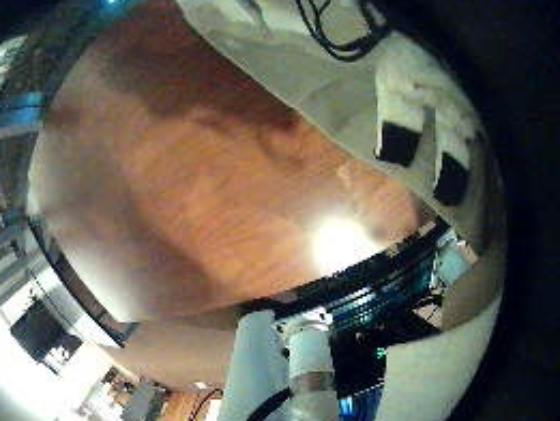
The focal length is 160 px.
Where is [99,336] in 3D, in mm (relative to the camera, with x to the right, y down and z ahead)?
(-857, 633, 287)

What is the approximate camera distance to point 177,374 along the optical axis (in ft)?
5.31

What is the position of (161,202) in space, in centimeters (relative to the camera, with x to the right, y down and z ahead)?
(-16.0, -1.6, 18.4)

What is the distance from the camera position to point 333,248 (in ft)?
0.75

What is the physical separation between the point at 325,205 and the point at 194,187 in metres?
0.17

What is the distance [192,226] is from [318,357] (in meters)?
0.35

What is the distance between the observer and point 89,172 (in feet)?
0.48

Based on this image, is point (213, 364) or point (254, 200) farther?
point (213, 364)

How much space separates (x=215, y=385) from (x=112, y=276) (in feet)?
11.60

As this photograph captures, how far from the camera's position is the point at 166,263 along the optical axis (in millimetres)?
208

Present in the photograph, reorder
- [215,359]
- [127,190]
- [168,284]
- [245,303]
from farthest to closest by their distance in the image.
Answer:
1. [215,359]
2. [245,303]
3. [168,284]
4. [127,190]

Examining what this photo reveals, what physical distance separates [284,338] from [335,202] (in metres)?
0.34

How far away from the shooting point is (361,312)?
349mm

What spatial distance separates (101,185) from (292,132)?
303mm

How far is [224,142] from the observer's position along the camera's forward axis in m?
0.18

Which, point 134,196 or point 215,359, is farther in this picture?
point 215,359

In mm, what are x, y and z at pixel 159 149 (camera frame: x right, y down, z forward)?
(-147, -88, 166)

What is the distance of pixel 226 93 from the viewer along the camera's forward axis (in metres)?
0.16

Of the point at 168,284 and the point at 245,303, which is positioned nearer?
the point at 168,284

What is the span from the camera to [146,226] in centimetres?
18.8

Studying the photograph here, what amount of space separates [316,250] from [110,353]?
570.9cm

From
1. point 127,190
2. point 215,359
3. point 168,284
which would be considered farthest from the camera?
point 215,359

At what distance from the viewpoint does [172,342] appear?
1290mm
